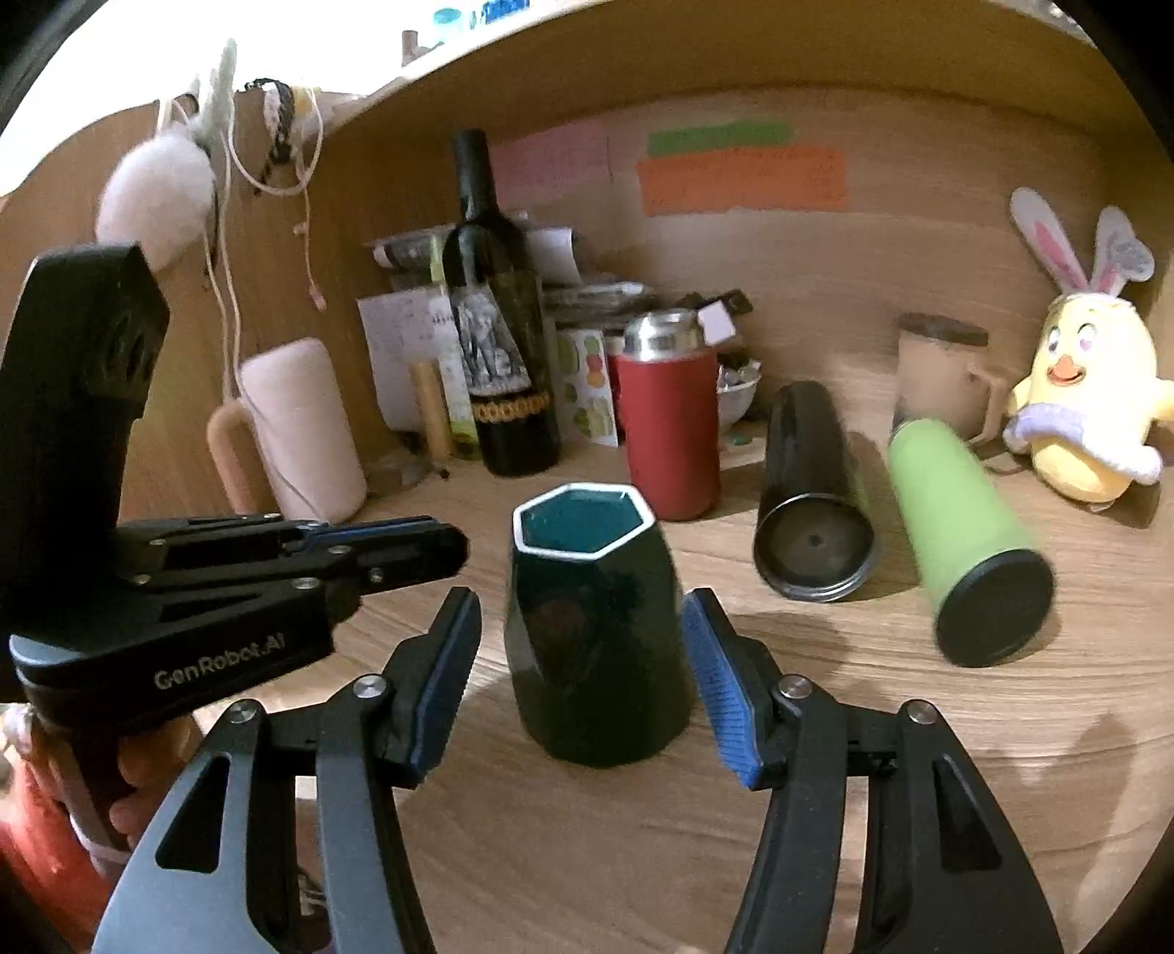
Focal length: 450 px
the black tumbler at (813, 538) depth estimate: 0.20 m
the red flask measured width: 0.06 m
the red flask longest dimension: 0.13 m
